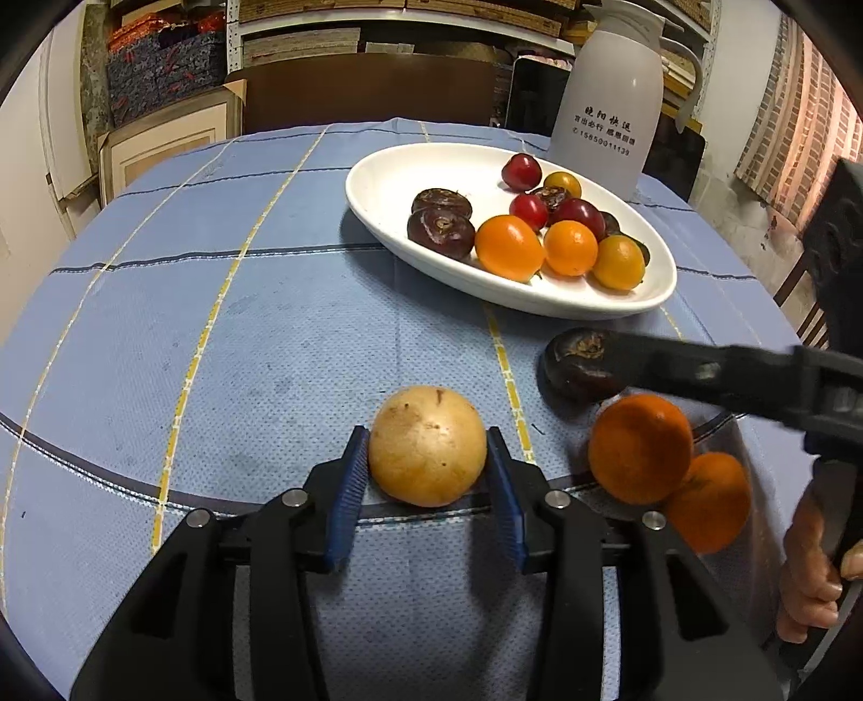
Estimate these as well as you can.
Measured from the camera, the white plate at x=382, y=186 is 234 millimetres away.
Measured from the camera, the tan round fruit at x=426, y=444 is 99 millimetres away.
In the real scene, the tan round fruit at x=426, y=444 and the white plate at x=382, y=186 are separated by 212 millimetres, point to point.
